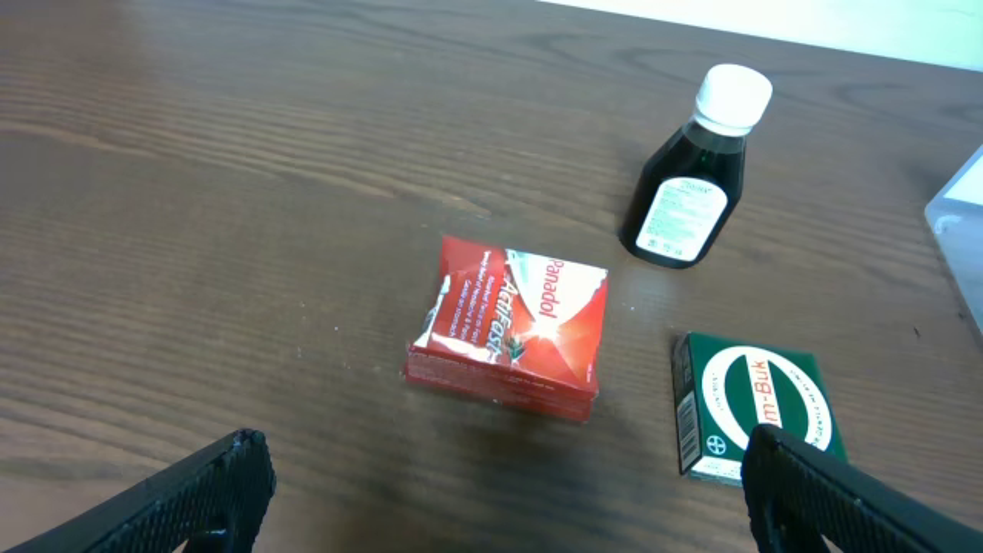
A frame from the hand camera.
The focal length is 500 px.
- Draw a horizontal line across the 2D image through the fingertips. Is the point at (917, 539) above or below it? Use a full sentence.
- The point at (917, 539) appears below the fingertips in the 2D image.
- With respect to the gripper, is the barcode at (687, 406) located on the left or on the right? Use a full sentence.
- The lateral correction needed for the barcode at (687, 406) is to the right.
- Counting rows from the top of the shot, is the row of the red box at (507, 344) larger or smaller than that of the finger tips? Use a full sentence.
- The row number is smaller for the red box at (507, 344).
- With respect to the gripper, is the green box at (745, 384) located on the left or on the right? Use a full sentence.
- The lateral correction needed for the green box at (745, 384) is to the right.
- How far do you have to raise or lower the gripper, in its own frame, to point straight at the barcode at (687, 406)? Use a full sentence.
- The gripper's vertical error to the barcode at (687, 406), expressed in its own frame, is 78 millimetres down.
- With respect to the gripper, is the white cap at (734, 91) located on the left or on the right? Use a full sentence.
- The lateral correction needed for the white cap at (734, 91) is to the right.
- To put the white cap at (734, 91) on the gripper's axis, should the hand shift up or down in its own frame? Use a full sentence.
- In the gripper's own frame, pointing straight at the white cap at (734, 91) requires the gripper to move up.
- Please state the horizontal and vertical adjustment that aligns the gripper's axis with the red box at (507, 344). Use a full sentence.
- To line the gripper up with the red box at (507, 344) in its own frame, it should move 6 millimetres right and 50 millimetres down.
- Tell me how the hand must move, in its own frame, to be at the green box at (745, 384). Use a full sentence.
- In the end effector's own frame, reaching the green box at (745, 384) takes a move of 112 millimetres right, 68 millimetres down and 107 millimetres forward.
